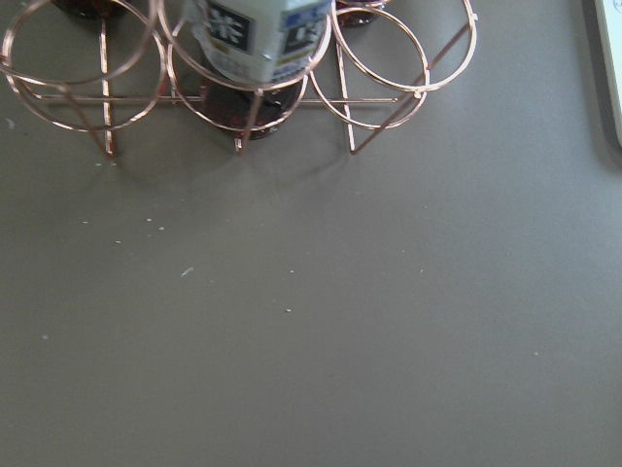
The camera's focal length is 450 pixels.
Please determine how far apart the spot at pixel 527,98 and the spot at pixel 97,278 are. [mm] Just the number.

389

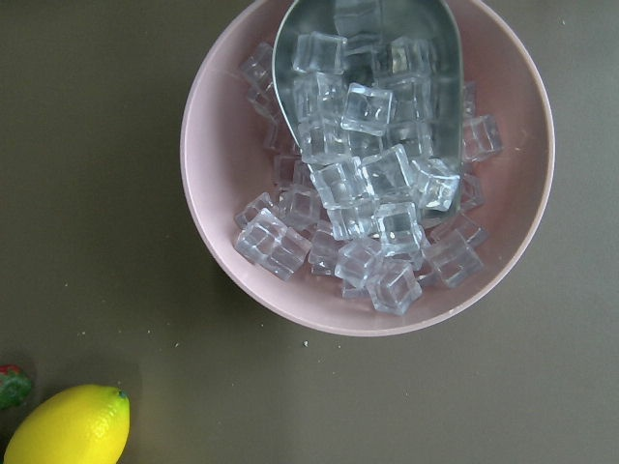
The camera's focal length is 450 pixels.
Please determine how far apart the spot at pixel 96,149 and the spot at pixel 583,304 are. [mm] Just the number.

385

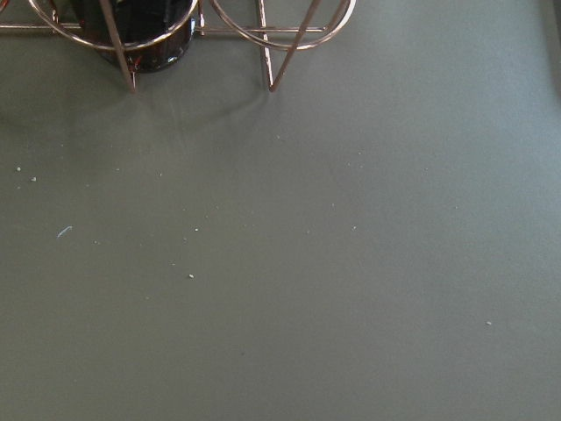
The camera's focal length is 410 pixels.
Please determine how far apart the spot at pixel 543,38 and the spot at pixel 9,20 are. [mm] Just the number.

403

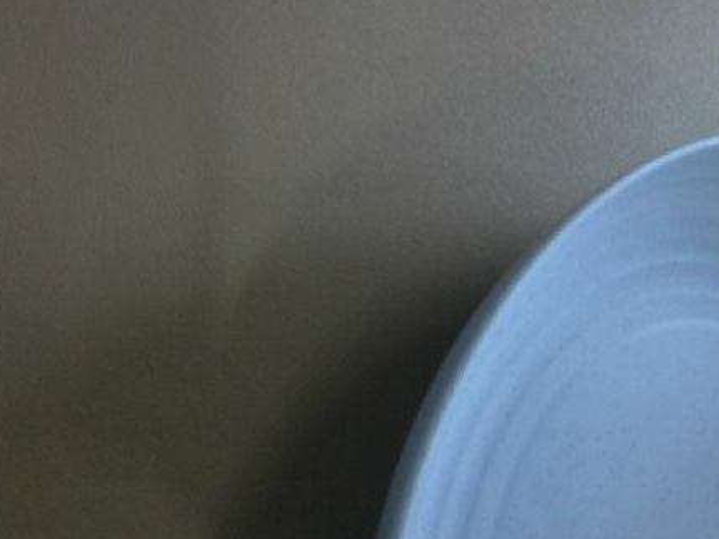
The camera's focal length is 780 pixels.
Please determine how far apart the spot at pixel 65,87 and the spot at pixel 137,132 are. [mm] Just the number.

17

